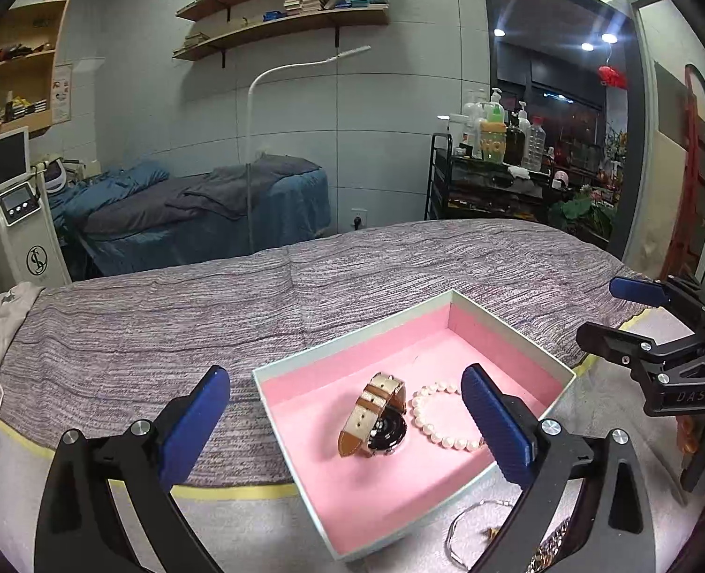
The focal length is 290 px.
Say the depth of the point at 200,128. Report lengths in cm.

approximately 139.2 cm

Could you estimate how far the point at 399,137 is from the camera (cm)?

approximately 122.9 cm

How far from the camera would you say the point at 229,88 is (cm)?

approximately 124.0 cm

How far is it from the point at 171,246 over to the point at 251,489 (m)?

approximately 0.986 m

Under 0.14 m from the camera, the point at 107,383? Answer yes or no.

no

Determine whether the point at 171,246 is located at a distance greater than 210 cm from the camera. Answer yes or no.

no

